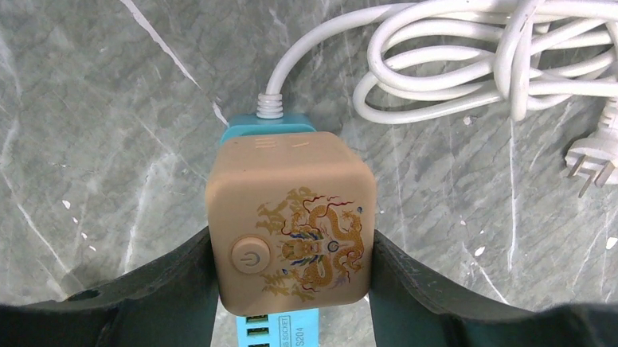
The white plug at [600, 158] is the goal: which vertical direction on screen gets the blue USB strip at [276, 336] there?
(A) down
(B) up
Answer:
B
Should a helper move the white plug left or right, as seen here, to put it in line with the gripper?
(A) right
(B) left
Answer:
B
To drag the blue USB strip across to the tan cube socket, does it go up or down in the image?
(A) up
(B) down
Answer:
A
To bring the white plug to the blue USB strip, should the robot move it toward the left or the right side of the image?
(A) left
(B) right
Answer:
A
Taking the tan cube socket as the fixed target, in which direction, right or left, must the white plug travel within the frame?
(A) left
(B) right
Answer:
A
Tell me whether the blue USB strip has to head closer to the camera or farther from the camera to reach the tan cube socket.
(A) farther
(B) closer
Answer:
B
